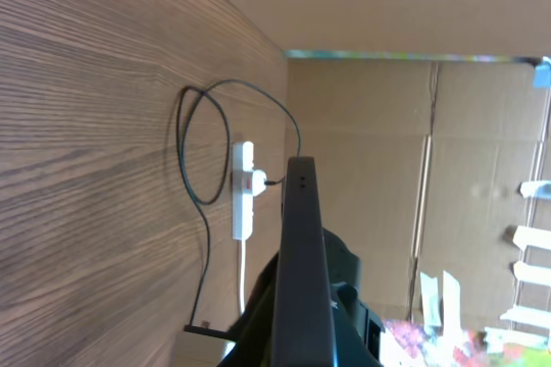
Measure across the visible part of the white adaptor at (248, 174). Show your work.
Real size ≈ 20.7 cm
Opposite edges: (248, 142), (249, 235)
Size in the image = √((249 − 248)² + (235 − 142)²) = 93 px
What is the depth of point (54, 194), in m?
0.29
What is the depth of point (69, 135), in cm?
30.4
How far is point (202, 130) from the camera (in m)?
0.55
